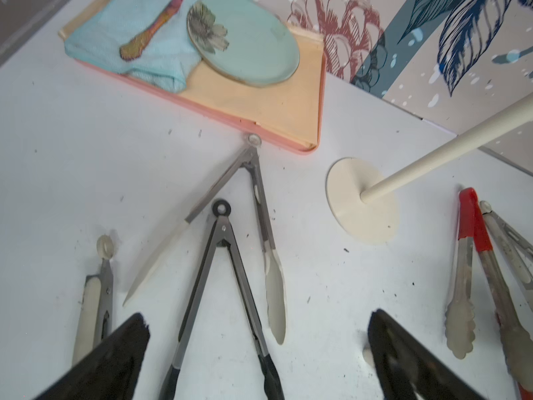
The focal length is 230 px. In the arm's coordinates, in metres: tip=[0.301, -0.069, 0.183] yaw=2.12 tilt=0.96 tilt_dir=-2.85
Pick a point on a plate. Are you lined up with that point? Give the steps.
Plate: pixel (243, 40)
Spot straight below the gripper: (200, 314)
Offset right in the image ~ 0.033 m
Offset up in the image ~ 0.408 m
Image right, in the arm's axes = (cos(yaw), sin(yaw)) = (cos(2.12), sin(2.12)) = (-0.522, 0.853)
Image up, in the arm's axes = (-sin(yaw), cos(yaw)) = (-0.853, -0.522)
Move = offset right * image right + offset up * image up = 0.033 * (-0.522, 0.853) + 0.408 * (-0.853, -0.522) = (-0.365, -0.185) m
Target = tip + move = (0.301, -0.069) + (-0.365, -0.185) = (-0.064, -0.254) m
Length of the move = sqrt((-0.365)**2 + (-0.185)**2) = 0.409 m
Lined up (within 0.02 m)? 0.409 >= 0.02, so no
